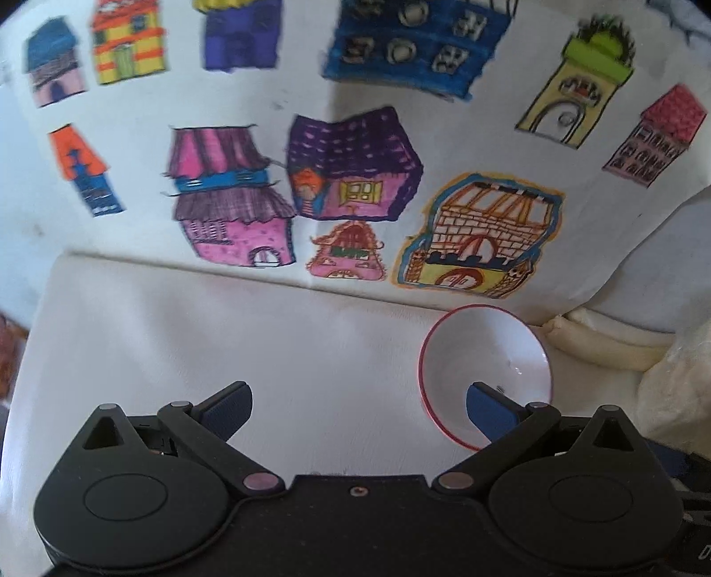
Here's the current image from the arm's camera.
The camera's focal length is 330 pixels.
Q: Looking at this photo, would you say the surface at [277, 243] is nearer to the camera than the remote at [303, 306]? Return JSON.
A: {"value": null}
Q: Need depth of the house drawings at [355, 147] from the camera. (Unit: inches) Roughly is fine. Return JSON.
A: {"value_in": 5}
